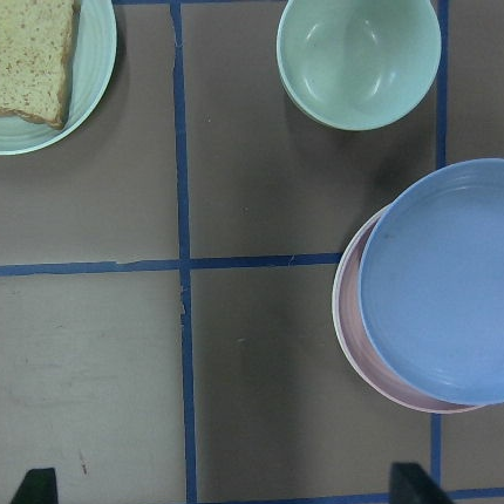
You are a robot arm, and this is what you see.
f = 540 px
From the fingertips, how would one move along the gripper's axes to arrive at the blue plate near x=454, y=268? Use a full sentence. To land the fingertips on the blue plate near x=454, y=268, translate the gripper 0.226 m right, 0.034 m up and 0.321 m forward.
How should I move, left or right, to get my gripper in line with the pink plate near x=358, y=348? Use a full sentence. With respect to the fingers, the pink plate near x=358, y=348 is located on the right.
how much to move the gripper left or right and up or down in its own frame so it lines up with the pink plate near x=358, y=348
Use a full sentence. The alignment correction needed for the pink plate near x=358, y=348 in the gripper's own frame is 0.151 m right and 0.041 m down.
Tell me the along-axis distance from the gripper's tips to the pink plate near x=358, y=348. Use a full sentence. The pink plate near x=358, y=348 lies ahead of the gripper tips, along the gripper axis, by 0.339 m.
